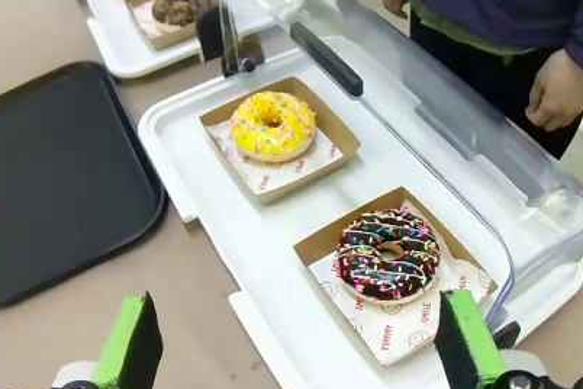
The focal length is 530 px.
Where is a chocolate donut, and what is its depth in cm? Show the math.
Location: (396, 232)
Edges: (333, 261), (439, 252)
Span in the image = √((439 - 333)² + (261 - 252)²) = 106 px
Real span ≈ 9.5 cm
Depth = focal length × real span / span in the image = 530 × 9.5 / 106 = 47.5 cm
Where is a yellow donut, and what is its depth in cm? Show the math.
Location: (274, 128)
Edges: (232, 127), (315, 127)
Span in the image = 315 - 232 = 83 px
Real span ≈ 9.1 cm
Depth = focal length × real span / span in the image = 530 × 9.1 / 83 = 58.1 cm
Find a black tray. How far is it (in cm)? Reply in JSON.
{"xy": [55, 186], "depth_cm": 56.4}
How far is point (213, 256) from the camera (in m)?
0.503
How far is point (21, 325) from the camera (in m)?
0.440
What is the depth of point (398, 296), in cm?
43.7
